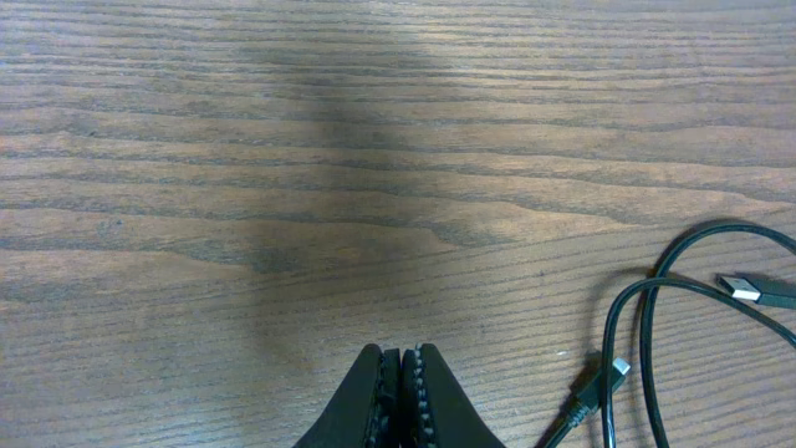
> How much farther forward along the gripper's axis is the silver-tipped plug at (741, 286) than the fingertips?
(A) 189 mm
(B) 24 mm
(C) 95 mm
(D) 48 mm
(C)
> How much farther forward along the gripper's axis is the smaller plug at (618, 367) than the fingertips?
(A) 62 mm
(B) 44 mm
(A)
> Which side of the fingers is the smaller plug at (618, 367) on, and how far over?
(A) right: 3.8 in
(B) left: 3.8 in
(A)
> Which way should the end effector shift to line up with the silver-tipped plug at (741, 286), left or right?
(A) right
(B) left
(A)
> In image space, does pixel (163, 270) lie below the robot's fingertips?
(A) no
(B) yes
(A)
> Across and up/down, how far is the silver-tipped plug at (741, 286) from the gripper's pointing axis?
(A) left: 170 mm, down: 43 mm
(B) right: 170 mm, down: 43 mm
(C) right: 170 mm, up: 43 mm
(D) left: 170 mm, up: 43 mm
(B)
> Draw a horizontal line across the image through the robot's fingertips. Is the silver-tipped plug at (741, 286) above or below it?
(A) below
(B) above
(B)
